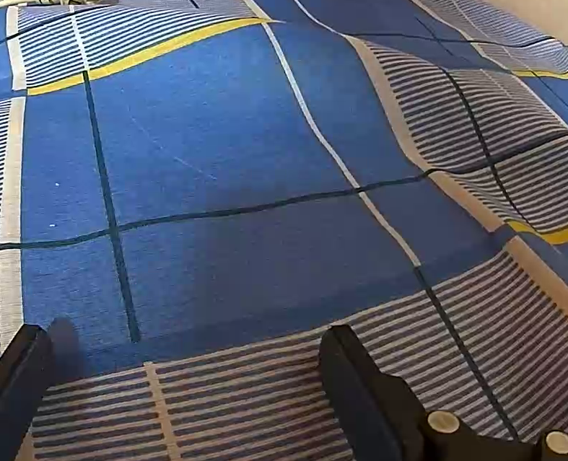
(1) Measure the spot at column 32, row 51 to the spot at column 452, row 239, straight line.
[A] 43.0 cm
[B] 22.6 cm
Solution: B
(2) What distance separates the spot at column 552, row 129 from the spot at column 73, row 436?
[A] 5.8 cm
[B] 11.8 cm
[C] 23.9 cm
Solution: C
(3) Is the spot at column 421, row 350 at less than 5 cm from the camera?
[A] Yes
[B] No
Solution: B
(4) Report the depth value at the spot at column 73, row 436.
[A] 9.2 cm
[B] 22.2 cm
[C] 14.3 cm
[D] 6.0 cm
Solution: A
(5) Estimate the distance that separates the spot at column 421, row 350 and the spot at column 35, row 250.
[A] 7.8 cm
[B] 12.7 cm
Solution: B
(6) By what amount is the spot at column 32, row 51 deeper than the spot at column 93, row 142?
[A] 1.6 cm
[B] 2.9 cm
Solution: B
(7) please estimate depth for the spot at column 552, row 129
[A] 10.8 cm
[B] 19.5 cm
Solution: B
